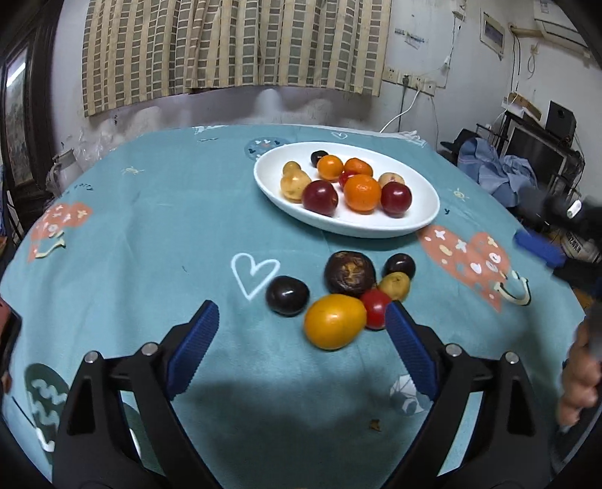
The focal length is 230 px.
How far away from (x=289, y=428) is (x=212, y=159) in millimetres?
391

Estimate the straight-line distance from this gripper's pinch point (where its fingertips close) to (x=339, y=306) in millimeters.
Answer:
27

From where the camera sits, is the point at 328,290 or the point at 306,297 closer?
the point at 306,297

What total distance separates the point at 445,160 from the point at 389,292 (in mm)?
499

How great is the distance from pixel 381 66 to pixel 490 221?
835 millimetres

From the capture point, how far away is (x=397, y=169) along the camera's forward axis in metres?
0.354

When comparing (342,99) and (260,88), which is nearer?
(260,88)

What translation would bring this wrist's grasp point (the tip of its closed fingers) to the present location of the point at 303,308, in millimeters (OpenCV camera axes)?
(2, 16, 33)

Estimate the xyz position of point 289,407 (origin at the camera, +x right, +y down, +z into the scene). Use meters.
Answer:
(-0.007, 0.104, 0.113)

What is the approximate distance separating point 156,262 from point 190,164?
0.734 feet

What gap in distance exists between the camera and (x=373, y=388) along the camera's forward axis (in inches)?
4.91

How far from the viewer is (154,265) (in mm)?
183

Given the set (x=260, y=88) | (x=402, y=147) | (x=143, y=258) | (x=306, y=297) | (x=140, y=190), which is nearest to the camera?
(x=306, y=297)

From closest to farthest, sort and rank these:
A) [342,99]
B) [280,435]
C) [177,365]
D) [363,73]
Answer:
[177,365], [280,435], [363,73], [342,99]

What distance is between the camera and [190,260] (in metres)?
0.196

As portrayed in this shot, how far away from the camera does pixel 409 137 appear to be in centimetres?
59.6

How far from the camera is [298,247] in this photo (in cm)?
22.3

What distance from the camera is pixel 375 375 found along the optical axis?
13.2 cm

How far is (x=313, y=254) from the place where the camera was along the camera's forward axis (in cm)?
21.8

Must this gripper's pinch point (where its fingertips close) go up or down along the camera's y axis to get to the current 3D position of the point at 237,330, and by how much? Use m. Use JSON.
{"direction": "down", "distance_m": 0.031}

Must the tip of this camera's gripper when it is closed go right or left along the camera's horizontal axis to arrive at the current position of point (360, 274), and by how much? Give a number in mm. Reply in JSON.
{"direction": "right", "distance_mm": 47}

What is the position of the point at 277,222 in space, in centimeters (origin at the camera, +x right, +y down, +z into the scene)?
(-2.6, -1.8, 25.0)

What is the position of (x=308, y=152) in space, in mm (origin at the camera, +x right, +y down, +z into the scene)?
(13, -145, 372)

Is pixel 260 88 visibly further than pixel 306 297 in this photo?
Yes

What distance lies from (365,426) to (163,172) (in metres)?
0.416

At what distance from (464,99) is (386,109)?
0.582 meters

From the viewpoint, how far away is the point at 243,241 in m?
0.223
